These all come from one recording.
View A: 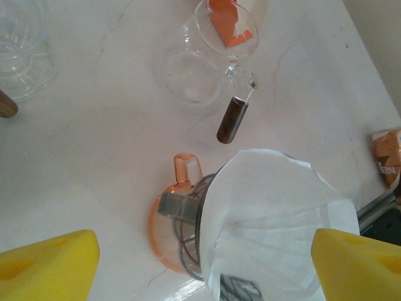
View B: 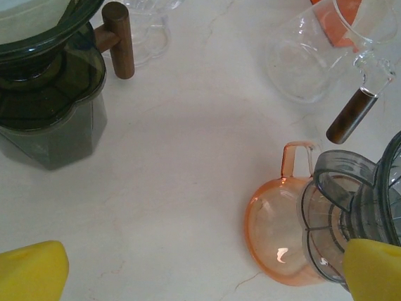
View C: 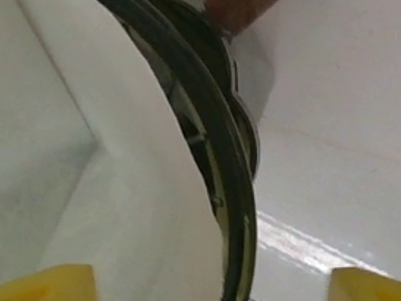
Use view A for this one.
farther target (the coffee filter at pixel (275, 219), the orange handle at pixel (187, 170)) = the orange handle
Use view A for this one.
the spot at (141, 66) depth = 12.9 in
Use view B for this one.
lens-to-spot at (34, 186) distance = 9.1 in
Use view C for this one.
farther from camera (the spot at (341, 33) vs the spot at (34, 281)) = the spot at (341, 33)
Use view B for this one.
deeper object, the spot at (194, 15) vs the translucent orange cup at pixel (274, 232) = the spot at (194, 15)
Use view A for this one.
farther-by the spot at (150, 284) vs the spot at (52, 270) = 7.9 in
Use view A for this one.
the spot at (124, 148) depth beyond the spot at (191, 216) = 5.8 in
